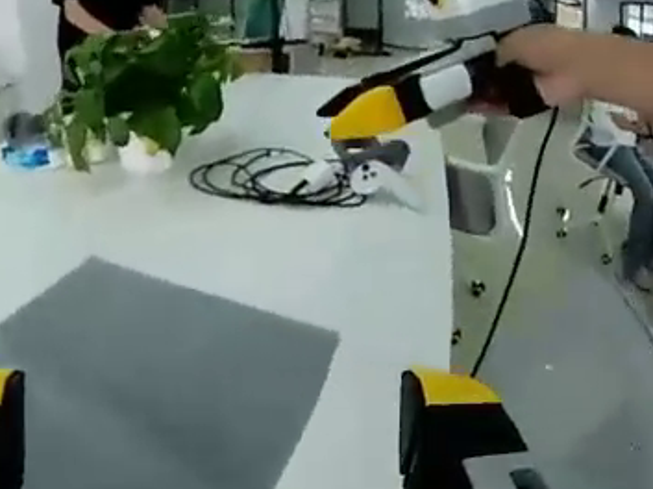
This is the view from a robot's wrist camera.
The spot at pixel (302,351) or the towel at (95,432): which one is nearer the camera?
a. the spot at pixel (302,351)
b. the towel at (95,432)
b

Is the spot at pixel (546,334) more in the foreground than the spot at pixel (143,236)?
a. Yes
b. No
b

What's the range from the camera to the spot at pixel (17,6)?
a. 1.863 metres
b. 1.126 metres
a

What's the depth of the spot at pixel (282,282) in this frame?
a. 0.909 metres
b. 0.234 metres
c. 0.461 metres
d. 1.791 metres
c

